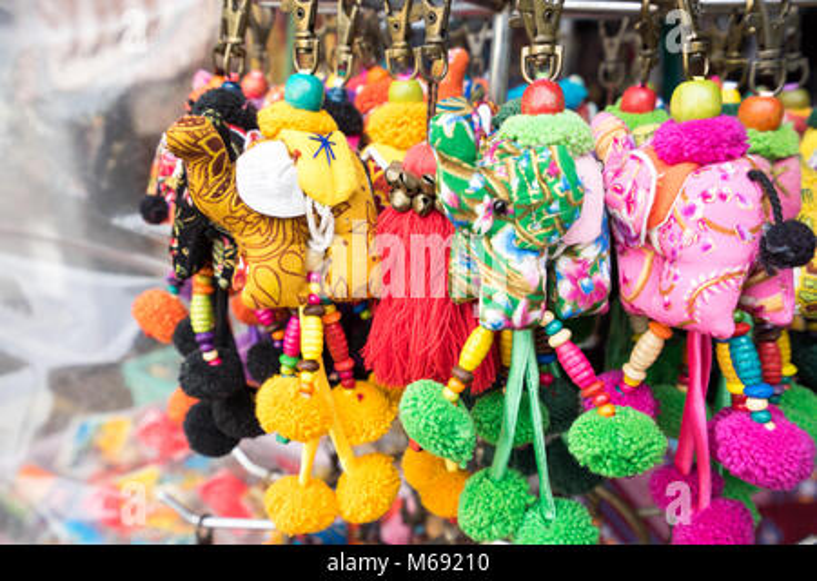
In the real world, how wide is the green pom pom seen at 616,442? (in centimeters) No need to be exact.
I'd put it at 4 centimeters.
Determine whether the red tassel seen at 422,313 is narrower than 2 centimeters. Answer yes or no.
No
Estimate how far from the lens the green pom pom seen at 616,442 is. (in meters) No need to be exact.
0.32 meters.
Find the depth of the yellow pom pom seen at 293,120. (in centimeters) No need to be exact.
I'd say 34 centimeters.
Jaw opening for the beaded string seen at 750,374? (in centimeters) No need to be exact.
Roughly 1 centimeter.
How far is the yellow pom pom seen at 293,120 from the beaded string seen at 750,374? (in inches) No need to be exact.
They're about 8 inches apart.
